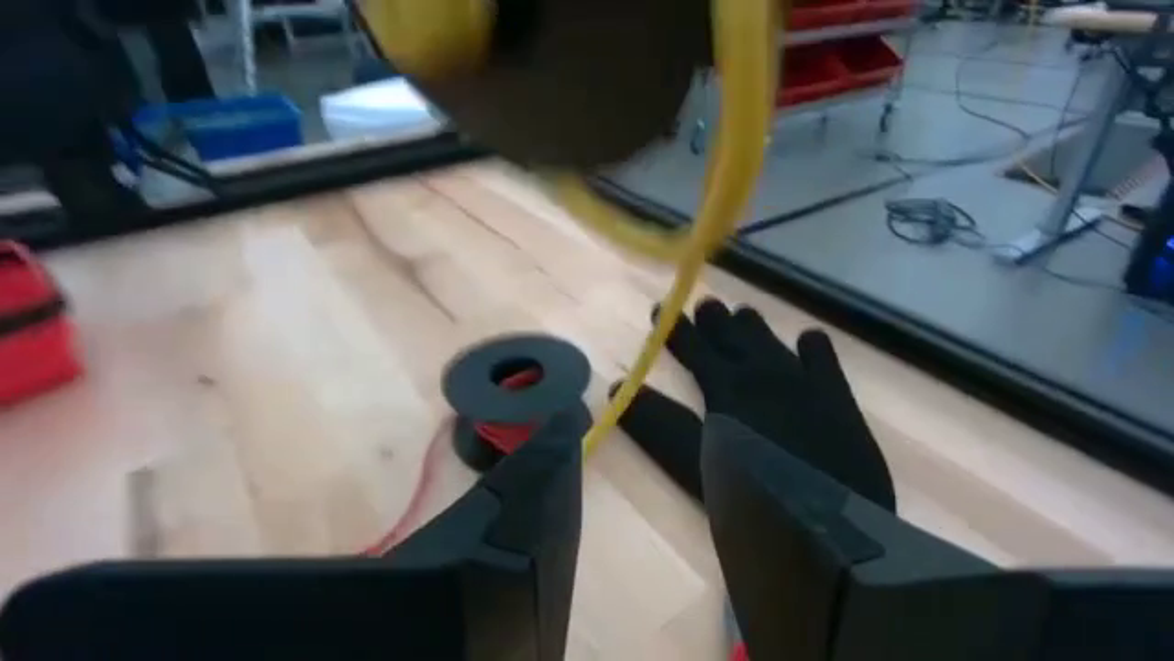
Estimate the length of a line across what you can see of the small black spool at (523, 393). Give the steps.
True span ≈ 6.0 cm
Endpoints: (457, 414), (589, 373)
Span in the image = sqrt((589 - 457)^2 + (414 - 373)^2) = 138 px
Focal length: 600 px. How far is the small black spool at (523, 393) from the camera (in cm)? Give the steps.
Depth = focal length * true span / span in the image = 600 * 6.0 / 138 = 26.1 cm
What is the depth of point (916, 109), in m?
3.65
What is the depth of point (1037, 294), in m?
1.86
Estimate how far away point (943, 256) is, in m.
2.10
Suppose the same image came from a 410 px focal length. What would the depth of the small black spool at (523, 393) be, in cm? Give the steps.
Depth = focal length * true span / span in the image = 410 * 6.0 / 138 = 17.8 cm
